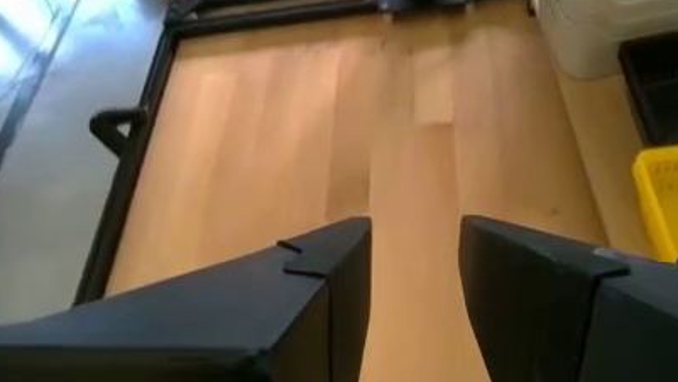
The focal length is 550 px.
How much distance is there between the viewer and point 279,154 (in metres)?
0.651

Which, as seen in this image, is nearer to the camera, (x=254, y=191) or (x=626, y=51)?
(x=626, y=51)

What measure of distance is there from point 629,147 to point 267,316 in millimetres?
555

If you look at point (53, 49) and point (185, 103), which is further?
point (53, 49)

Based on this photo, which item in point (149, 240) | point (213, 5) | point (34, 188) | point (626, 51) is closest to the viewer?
point (626, 51)

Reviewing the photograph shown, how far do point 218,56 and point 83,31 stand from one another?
1490 millimetres

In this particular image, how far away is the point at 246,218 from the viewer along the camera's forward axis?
616mm

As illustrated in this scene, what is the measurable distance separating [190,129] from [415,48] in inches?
12.08

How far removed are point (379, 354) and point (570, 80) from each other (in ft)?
1.165

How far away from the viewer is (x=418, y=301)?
52.5 cm

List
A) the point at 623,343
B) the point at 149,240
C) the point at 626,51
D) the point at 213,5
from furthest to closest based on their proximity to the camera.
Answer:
the point at 213,5, the point at 149,240, the point at 626,51, the point at 623,343

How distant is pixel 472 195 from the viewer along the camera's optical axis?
565mm

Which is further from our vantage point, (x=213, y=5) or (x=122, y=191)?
(x=213, y=5)

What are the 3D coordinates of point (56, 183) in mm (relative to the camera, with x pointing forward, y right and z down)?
(1628, -822, -24)

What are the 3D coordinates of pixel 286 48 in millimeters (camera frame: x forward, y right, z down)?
(743, -72, -196)

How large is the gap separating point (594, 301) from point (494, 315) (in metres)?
0.028

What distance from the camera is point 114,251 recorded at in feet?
2.024

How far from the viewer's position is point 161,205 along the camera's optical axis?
0.654 m

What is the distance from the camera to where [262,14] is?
76.0cm

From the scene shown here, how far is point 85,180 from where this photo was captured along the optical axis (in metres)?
1.612

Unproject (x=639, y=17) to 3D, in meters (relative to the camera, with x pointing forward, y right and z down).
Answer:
(0.491, 0.284, -0.163)

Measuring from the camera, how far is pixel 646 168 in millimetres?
426

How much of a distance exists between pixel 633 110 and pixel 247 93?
0.455m
